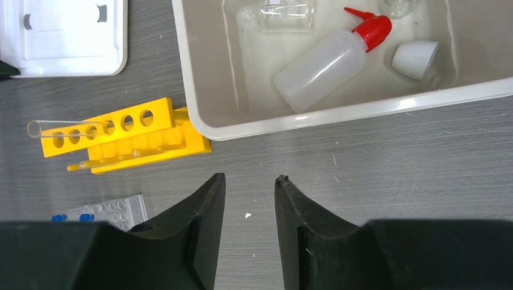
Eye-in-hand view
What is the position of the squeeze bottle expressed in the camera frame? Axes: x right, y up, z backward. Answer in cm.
[9.2, 9.9, -30.3]

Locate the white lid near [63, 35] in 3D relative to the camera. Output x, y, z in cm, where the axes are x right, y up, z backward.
[-35.3, 20.9, -48.1]

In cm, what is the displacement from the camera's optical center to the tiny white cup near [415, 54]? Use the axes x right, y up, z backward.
[18.5, 10.7, -29.5]

